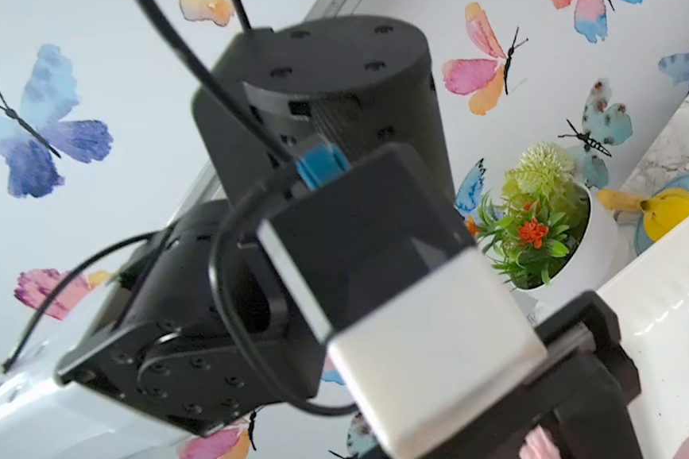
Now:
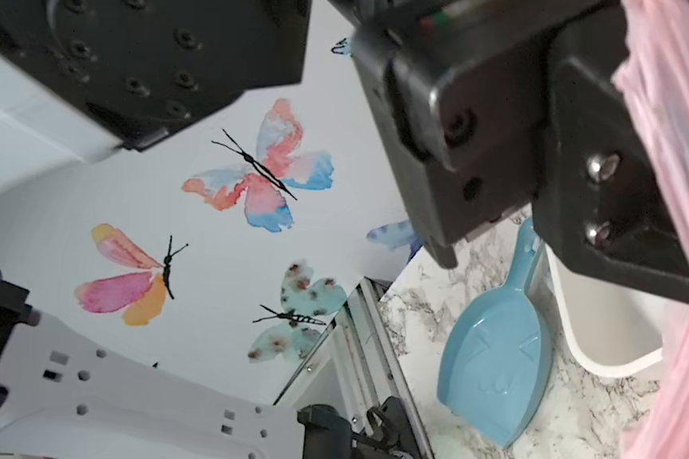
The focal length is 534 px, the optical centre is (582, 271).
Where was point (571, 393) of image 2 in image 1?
out of view
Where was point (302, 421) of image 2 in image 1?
out of view
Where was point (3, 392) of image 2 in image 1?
out of view
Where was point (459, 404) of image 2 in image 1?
out of view
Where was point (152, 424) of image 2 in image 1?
out of view
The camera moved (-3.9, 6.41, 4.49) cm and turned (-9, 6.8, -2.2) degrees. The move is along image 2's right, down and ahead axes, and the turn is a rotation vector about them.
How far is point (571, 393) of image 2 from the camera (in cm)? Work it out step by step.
In image 1: out of view, so can't triangulate
Depth: about 47.5 cm
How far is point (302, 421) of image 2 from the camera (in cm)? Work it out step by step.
In image 1: out of view, so can't triangulate
Depth: about 43.5 cm
